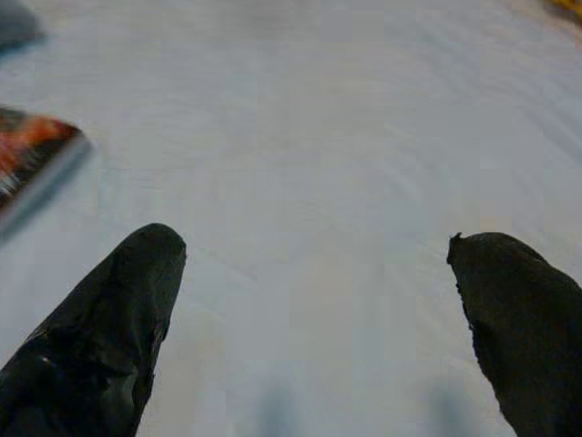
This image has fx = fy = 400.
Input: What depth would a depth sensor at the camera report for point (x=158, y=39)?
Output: It's roughly 17.4 in from the lens.
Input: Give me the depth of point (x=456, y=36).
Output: About 15.6 in from the camera.
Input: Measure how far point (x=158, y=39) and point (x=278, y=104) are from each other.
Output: About 7.7 in, straight-line.
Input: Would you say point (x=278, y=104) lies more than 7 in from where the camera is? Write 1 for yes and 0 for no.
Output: 1
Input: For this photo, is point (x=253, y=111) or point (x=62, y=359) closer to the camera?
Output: Closer: point (x=62, y=359)
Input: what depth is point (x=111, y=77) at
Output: It's roughly 15.6 in from the lens.
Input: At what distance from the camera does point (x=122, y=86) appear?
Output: Close to 15.1 in.
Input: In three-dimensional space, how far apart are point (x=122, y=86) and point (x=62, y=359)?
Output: It comes to 15.1 in.
